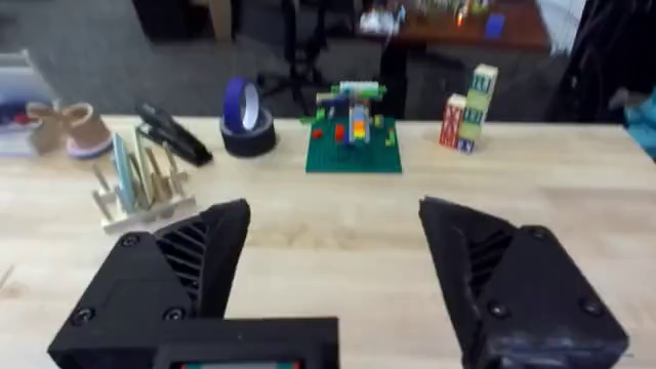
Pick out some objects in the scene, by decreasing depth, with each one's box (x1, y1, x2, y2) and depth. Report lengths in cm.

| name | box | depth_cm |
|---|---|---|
| black office chair | [240, 0, 344, 115] | 187.7 |
| white plastic bin | [0, 50, 55, 124] | 68.3 |
| black stapler | [136, 101, 213, 166] | 64.8 |
| green lego baseplate | [305, 118, 402, 173] | 64.6 |
| wooden alphabet block | [456, 138, 475, 154] | 64.5 |
| black tape roll | [220, 109, 277, 157] | 63.5 |
| wooden alphabet block | [458, 122, 482, 140] | 62.2 |
| wooden alphabet block | [439, 94, 466, 148] | 61.8 |
| colorful lego structure | [439, 65, 498, 154] | 61.5 |
| blue tape roll | [223, 78, 260, 134] | 60.4 |
| wooden alphabet block | [463, 106, 485, 125] | 60.3 |
| wooden alphabet block | [466, 89, 489, 111] | 58.5 |
| colorful lego structure | [303, 81, 401, 172] | 57.8 |
| wooden alphabet block | [469, 65, 498, 97] | 55.6 |

